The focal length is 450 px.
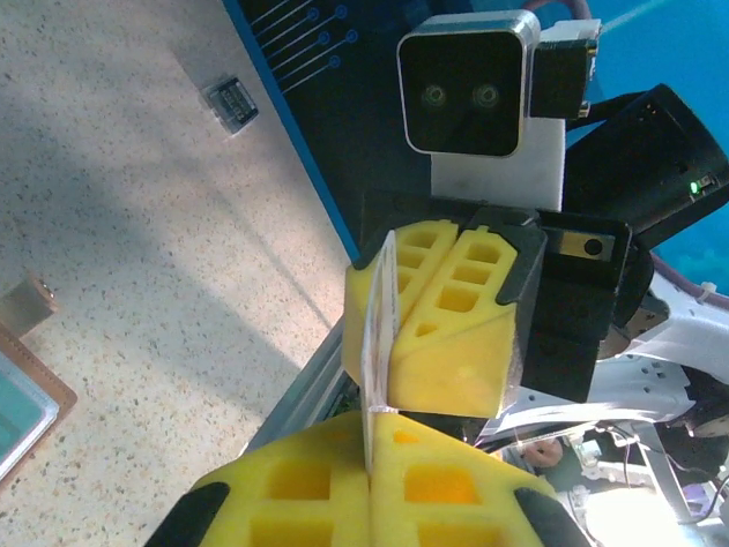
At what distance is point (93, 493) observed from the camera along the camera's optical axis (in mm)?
227

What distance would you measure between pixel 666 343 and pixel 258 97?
1.751ft

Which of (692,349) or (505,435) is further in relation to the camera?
(505,435)

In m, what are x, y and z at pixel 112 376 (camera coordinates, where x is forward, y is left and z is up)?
(0.262, 0.148, -0.061)

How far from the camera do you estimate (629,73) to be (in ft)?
1.962

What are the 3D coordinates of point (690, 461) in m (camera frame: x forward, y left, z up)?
(0.482, -0.353, -0.203)

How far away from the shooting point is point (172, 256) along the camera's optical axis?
343mm

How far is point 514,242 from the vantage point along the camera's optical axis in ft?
0.462

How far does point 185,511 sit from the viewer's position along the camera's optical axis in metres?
0.057

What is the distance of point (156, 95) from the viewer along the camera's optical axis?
1.312ft

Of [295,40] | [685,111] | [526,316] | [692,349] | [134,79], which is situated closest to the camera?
[526,316]

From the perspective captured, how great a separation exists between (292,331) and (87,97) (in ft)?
0.865

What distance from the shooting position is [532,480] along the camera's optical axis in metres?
0.064

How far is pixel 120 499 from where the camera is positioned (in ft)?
0.783

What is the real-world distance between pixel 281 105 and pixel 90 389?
1.775 feet

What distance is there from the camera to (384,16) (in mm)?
645

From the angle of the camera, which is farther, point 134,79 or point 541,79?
point 134,79

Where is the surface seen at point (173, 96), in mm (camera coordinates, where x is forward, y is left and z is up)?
(423, 180, 168)

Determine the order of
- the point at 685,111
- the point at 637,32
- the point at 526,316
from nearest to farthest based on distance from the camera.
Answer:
the point at 526,316
the point at 685,111
the point at 637,32

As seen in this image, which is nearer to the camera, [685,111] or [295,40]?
[685,111]

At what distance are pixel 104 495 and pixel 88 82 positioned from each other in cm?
28.5

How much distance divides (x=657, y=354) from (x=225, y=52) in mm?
564

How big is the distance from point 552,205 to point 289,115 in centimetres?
60.2
